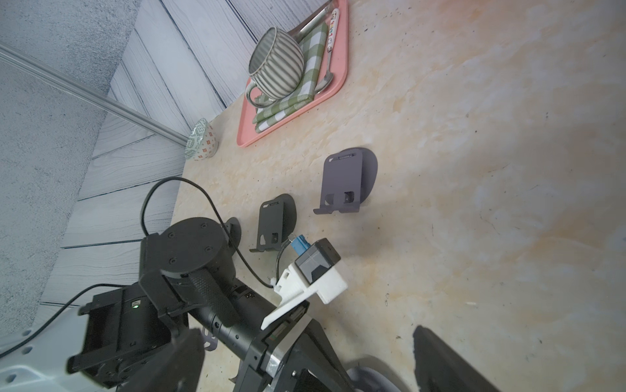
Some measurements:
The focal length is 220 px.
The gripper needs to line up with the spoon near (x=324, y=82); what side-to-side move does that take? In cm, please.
Should be 2.4 cm to the right.
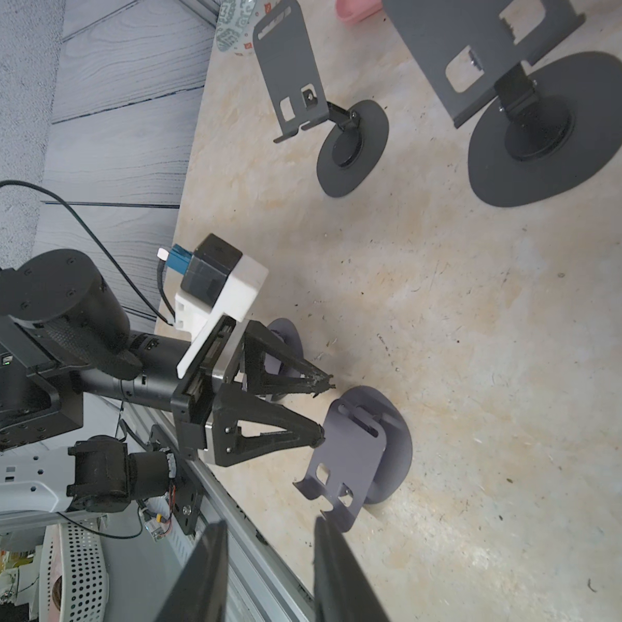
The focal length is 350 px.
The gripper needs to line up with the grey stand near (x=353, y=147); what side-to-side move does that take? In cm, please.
Should be 7.3 cm to the right.
